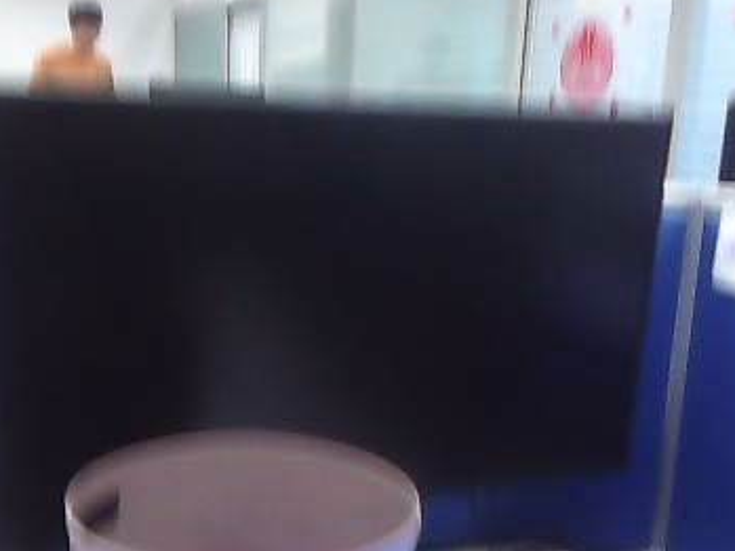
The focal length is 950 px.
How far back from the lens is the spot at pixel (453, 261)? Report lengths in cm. 82.2 cm
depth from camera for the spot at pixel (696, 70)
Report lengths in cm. 223.4 cm
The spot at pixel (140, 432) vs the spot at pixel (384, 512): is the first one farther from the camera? Yep
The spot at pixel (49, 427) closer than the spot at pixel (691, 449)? Yep
